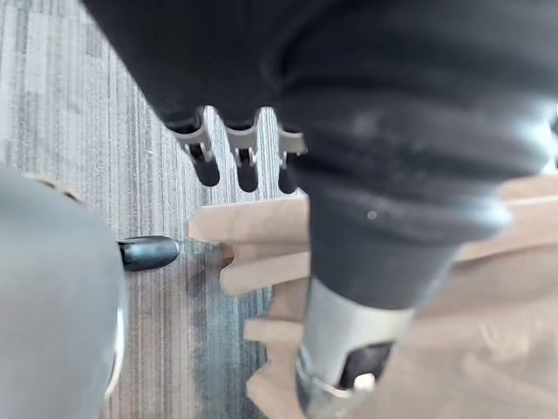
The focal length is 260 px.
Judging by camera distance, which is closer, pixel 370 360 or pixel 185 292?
pixel 370 360

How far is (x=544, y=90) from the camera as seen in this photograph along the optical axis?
0.138ft

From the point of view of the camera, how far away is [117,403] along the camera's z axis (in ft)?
1.598

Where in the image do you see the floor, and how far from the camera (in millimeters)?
(105,132), 525 millimeters

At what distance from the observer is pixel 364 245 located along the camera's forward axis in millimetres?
54

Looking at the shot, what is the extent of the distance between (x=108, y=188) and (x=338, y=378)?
58.3cm

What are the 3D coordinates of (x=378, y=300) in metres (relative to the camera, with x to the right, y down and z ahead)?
(0.020, 0.018, 0.058)

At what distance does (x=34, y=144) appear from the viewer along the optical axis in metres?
0.472

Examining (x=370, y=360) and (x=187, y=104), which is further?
(x=187, y=104)

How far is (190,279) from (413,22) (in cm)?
59.8

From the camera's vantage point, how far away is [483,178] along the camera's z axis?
0.156ft

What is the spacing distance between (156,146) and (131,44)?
559mm

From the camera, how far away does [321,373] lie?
0.236 feet

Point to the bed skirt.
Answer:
(452, 288)

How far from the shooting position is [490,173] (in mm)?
47

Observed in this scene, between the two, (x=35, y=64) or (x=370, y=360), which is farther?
(x=35, y=64)

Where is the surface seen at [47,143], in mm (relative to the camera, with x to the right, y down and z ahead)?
(-435, -135, 481)

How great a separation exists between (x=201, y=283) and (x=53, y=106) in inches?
17.35

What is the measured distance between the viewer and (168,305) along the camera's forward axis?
544mm
